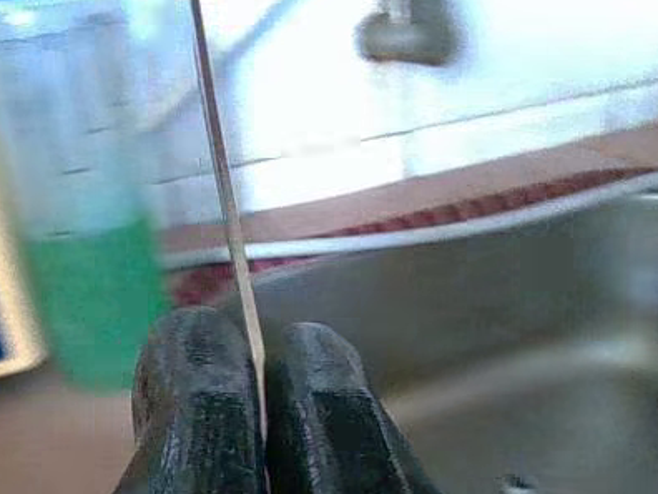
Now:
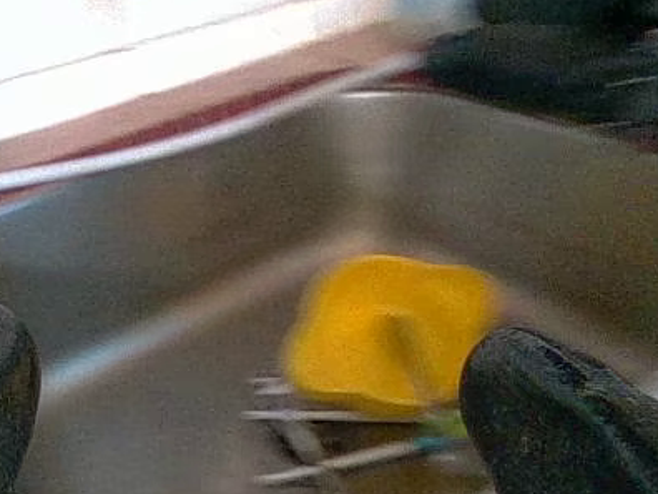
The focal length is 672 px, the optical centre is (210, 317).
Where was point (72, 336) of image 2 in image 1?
hidden
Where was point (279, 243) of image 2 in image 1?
[538, 339]
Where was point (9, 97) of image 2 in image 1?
[293, 170]
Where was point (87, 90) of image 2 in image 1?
[363, 169]
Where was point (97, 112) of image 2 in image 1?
[369, 190]
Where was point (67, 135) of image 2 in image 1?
[342, 210]
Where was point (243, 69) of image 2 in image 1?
[519, 159]
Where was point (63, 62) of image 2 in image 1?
[347, 142]
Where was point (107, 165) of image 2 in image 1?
[383, 244]
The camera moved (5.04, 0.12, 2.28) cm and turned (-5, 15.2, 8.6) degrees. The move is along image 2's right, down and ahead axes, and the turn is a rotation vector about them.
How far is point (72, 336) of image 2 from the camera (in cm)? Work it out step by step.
In image 1: hidden, so can't triangulate
Depth ~ 46.4 cm
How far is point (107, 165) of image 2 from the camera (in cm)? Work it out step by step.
In image 1: (383, 244)
Lens distortion: small
Without the rotation = (383, 244) rotated by (5, -15.2, -8.6) degrees = (186, 175)
Shift in x = 186 - 107 = 79 px
Pixels from centre = 186 - 210 = -24 px
Depth = (focal length * move right - pixels from centre * move ahead) / shift = (672 * 5.04 - (-24) * 2.28) / 79 = (3386.88 - (-54.72)) / 79 = 3441.6 / 79 = 43.6 cm
